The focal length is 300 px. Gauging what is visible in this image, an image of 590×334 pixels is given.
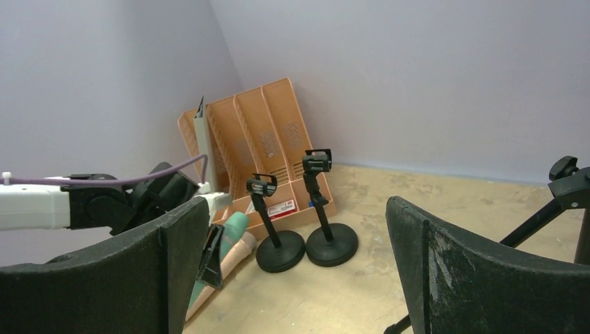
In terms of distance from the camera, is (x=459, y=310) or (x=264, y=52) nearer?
(x=459, y=310)

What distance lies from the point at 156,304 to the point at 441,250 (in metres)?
0.09

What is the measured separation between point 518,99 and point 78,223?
0.76 m

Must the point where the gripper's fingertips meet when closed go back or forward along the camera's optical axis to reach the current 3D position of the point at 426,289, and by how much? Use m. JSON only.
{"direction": "back", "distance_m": 0.045}

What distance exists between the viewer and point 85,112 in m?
0.68

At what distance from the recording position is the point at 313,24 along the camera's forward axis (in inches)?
29.71

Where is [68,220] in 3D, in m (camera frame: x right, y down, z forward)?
(-0.289, 0.060, 0.371)

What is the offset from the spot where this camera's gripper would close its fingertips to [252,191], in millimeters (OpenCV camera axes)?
(-87, 20, 409)

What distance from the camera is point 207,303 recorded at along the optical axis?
606mm

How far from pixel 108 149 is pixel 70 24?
280mm

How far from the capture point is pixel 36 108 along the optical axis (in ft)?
2.03

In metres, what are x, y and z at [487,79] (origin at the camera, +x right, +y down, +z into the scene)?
(0.369, -0.183, 0.592)

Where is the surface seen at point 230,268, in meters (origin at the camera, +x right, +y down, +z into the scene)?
(-0.150, 0.207, 0.644)

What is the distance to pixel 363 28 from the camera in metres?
0.69

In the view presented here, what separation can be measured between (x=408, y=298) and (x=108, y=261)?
0.353 feet

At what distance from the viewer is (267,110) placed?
2.766 feet

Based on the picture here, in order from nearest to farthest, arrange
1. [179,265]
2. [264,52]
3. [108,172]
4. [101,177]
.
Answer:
[179,265]
[101,177]
[108,172]
[264,52]

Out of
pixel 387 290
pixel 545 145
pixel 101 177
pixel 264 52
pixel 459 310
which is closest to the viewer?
pixel 459 310

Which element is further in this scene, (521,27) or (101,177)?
(521,27)

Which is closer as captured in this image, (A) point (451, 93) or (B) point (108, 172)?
(A) point (451, 93)

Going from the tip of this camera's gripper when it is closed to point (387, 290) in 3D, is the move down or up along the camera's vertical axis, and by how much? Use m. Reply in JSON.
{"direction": "down", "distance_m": 0.187}

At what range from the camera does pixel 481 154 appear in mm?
675

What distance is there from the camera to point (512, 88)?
575 millimetres

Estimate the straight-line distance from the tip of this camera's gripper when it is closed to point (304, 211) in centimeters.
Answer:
55.9

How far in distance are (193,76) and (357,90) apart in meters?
0.47

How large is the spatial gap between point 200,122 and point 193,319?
0.40m

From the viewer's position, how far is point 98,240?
2.396ft
